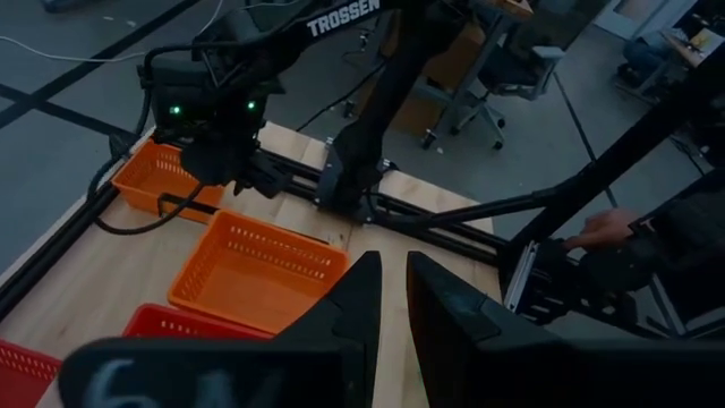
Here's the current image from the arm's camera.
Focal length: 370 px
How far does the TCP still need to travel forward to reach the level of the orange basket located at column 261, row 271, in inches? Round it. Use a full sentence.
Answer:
Along the gripper's pointing direction, the orange basket located at column 261, row 271 lies ahead of the fingertips by 11 inches.
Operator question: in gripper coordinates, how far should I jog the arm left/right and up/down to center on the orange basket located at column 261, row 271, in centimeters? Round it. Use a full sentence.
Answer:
The sideways and vertical offset from the gripper's axis to the orange basket located at column 261, row 271 is 13 centimeters to the left and 16 centimeters down.
